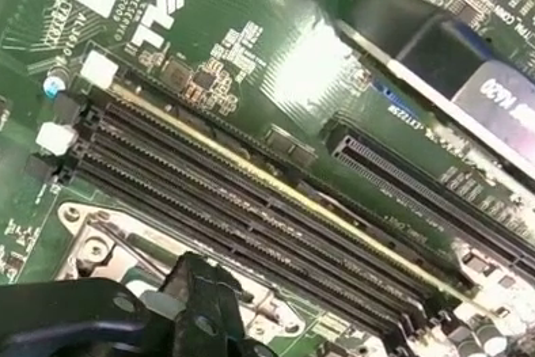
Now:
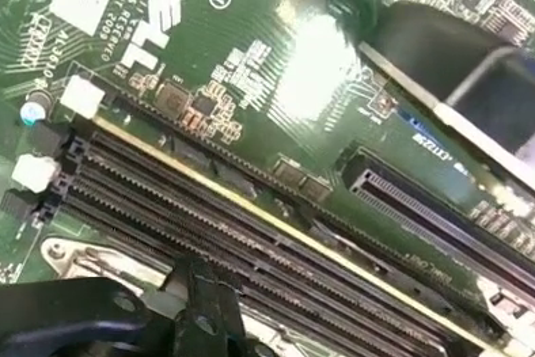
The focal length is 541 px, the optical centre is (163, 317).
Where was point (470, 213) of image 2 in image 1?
[441, 178]
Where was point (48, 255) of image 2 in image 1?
[64, 219]
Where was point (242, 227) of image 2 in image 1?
[238, 190]
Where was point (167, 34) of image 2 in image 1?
[172, 16]
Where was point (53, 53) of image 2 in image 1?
[72, 33]
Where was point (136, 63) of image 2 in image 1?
[145, 42]
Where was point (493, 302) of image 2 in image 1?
[465, 261]
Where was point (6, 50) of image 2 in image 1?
[31, 31]
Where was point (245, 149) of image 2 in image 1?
[240, 120]
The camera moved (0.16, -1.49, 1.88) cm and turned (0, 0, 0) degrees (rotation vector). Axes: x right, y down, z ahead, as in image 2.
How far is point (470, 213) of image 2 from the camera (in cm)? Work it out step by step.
Match in image 1: (441, 178)
Lens distortion: small
Without the rotation = (441, 178) rotated by (0, 0, 0) degrees = (441, 178)
Disparity in y = 178 - 213 = -35 px
Pixels from centre = 178 - 317 = -139 px
Depth = (focal length * move down - pixels from centre * move ahead) / disparity = (541 * (-1.49) - (-139) * 1.88) / (-35) = (-806.09 - (-261.32)) / (-35) = -544.77 / (-35) = 15.6 cm
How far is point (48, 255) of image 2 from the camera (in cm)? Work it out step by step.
Match in image 1: (64, 219)
Lens distortion: small
Without the rotation = (64, 219) rotated by (0, 0, 0) degrees = (64, 219)
Disparity in y = 219 - 255 = -36 px
Pixels from centre = 219 - 317 = -98 px
Depth = (focal length * move down - pixels from centre * move ahead) / disparity = (541 * (-1.49) - (-98) * 1.88) / (-36) = (-806.09 - (-184.24)) / (-36) = -621.85 / (-36) = 17.3 cm
